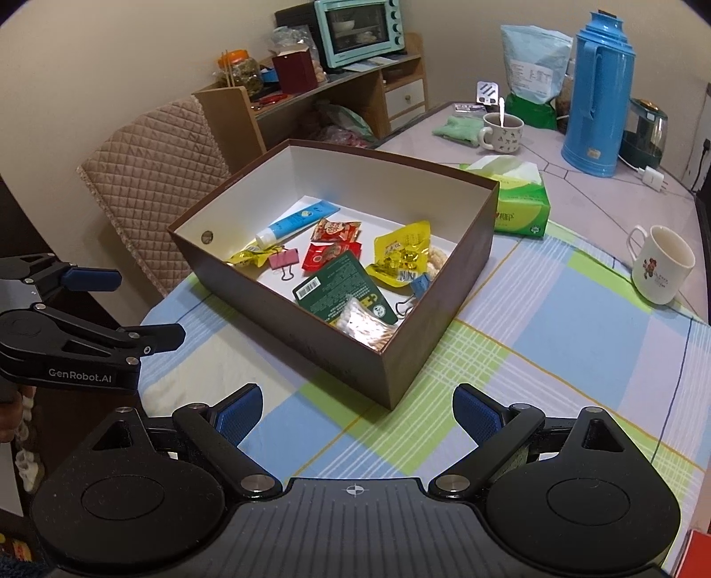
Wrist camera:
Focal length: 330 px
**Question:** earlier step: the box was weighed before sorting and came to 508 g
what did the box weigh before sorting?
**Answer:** it weighed 508 g.

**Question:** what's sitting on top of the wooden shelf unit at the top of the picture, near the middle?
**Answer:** it's a small teal countertop oven with a glass door.

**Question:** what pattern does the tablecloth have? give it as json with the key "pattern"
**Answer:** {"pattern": "plaid"}

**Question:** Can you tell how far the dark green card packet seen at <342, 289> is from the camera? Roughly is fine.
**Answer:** 0.39 m.

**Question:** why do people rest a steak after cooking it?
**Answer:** resting lets the juices settle back into the meat so fewer run out when you cut it.

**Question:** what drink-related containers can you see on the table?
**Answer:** two mugs, a tall flask and a kettle

